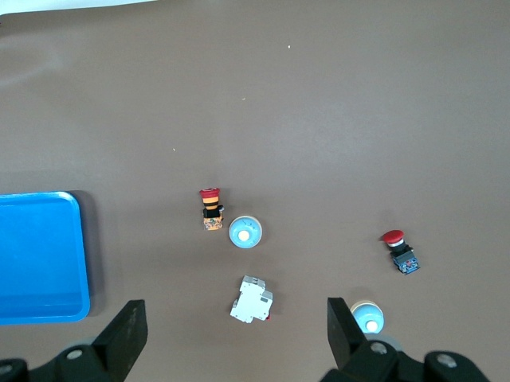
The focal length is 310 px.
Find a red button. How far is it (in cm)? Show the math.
Position in the image: (394, 236)
Opposite edges: (382, 237), (402, 237)
Size in the image = 402 - 382 = 20 px
True size ≈ 3.5 cm
Distance = focal length × true size / size in the image = 310 × 3.5 / 20 = 54.2 cm
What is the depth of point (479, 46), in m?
0.557
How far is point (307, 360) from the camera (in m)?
0.629
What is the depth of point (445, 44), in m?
0.560
